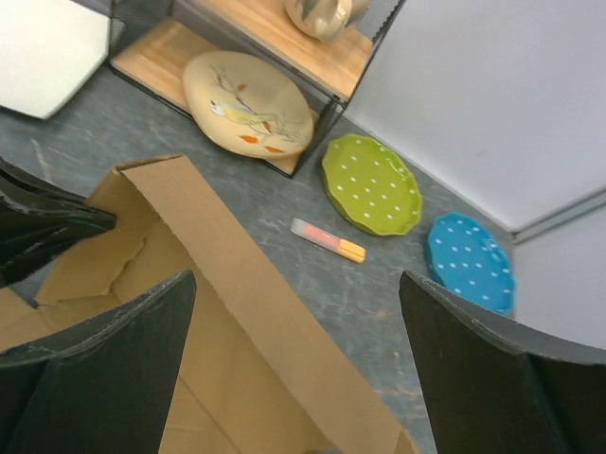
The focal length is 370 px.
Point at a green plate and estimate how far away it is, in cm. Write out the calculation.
Position in the image: (371, 186)
Opposite edges: (330, 145), (411, 227)
Size in pixels = sqrt((411 - 330)^2 + (227 - 145)^2) = 115 px
Physical size: about 18.8 cm
Distance from the camera = focal length * physical size / size in pixels = 370 * 18.8 / 115 = 60.5 cm
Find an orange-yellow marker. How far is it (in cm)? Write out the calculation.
Position in the image: (304, 229)
Opposite edges: (292, 224), (365, 257)
Size in pixels = sqrt((365 - 292)^2 + (257 - 224)^2) = 80 px
Physical size: about 11.5 cm
Distance from the camera = focal length * physical size / size in pixels = 370 * 11.5 / 80 = 53.2 cm
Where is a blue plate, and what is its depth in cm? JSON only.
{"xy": [468, 262], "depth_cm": 64.6}
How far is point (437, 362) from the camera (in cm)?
10.8
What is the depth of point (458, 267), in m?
0.628
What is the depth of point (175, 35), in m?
0.563
